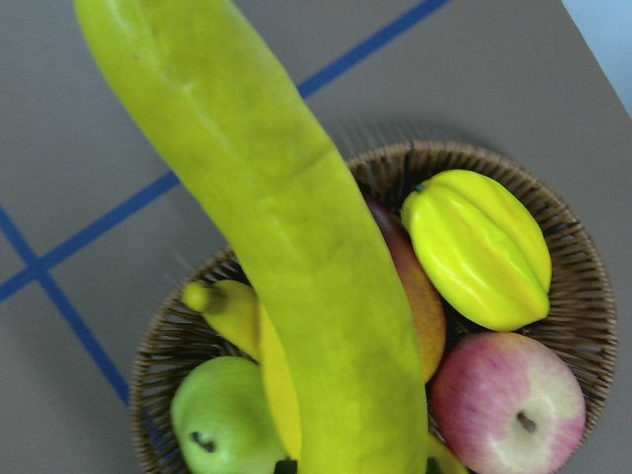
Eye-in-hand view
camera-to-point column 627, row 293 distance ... 33.5 centimetres
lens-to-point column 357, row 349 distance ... 12.3 centimetres
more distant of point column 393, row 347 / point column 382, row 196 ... Point column 382, row 196
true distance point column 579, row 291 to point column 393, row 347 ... 20.9 centimetres
